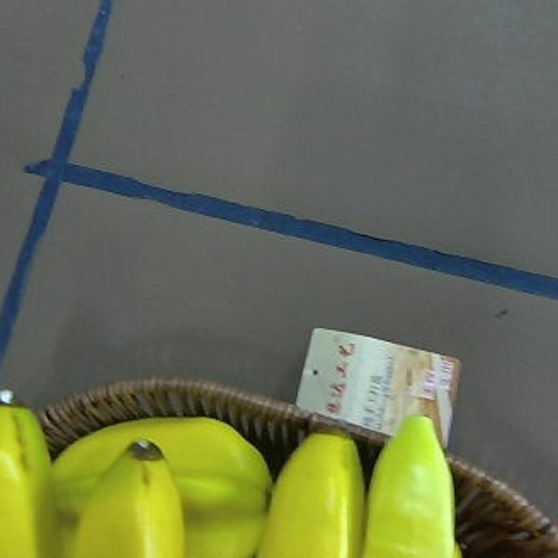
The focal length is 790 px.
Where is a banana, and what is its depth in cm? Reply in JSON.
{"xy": [4, 523], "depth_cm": 28.8}
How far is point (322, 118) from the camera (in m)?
0.411
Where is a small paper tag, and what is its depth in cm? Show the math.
Position in the image: (370, 383)
Endpoints: (305, 367), (454, 404)
Span in the image = sqrt((454 - 305)**2 + (404 - 367)**2) = 154 px
True span ~ 7.3 cm
Depth = focal length * true span / span in the image = 790 * 7.3 / 154 = 37.4 cm
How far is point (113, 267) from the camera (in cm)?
40.7
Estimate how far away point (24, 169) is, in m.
0.424
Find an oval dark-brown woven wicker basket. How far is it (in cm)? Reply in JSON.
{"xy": [509, 541], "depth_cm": 32.9}
